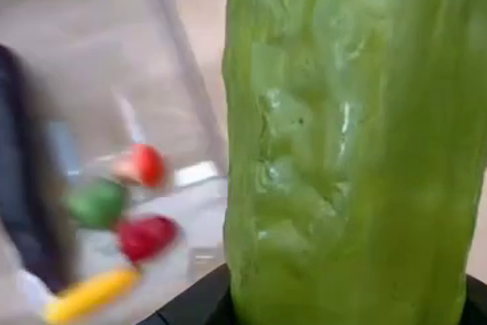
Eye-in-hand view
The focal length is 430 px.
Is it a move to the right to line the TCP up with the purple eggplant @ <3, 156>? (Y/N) N
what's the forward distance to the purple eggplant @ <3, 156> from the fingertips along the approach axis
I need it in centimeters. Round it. ~16 centimeters
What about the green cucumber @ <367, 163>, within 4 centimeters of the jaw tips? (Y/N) N
